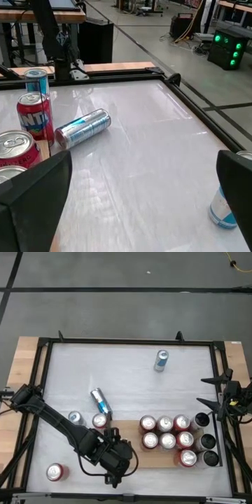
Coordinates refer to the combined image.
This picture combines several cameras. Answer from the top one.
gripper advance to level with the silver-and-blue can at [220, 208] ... 0.211 metres.
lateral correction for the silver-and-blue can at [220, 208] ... 0.153 metres to the right.
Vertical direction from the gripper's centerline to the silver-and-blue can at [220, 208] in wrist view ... Down.
